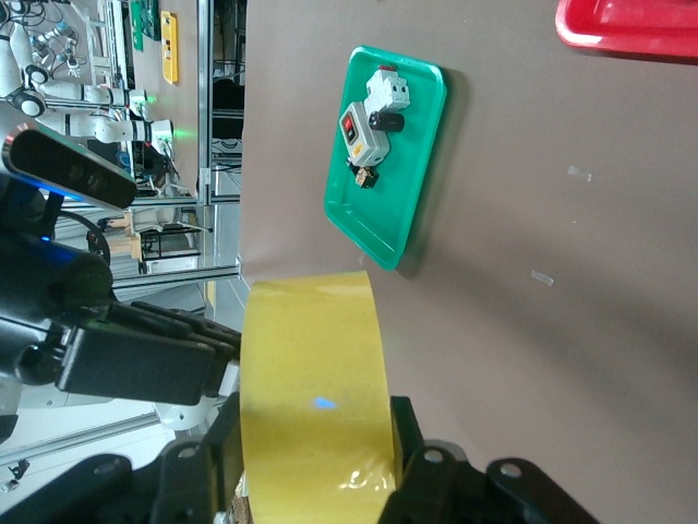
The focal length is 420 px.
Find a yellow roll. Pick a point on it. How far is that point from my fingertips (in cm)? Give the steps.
Where the fingertips would meet: at (324, 417), depth ≈ 16.4 cm
Yellow roll: at (319, 455), depth ≈ 13.2 cm
Ahead = object depth - fingertip depth = 13.2 - 16.4 = -3.2 cm
Right of the fingertips ≈ 0.0 cm
Down from the fingertips ≈ 0.0 cm
Straight-line distance = √(ahead² + right² + down²) = √((-3.2)² + 0.0² + 0.0²) = 3.2 cm
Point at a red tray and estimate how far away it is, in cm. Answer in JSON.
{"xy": [624, 26], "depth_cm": 39.6}
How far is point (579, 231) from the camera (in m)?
0.47
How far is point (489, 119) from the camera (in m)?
0.55
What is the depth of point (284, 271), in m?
1.22
